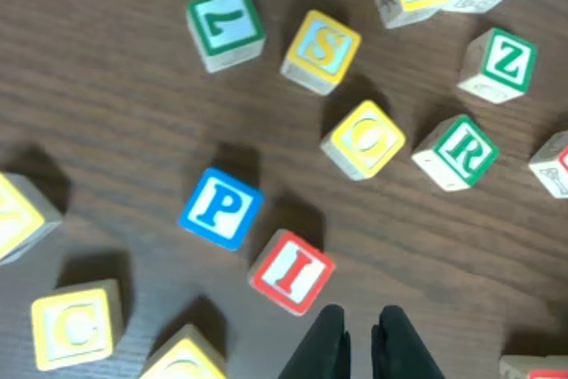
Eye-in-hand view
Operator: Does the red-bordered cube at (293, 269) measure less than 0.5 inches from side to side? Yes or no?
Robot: No
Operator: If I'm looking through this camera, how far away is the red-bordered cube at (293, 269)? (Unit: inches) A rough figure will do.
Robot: Approximately 10 inches
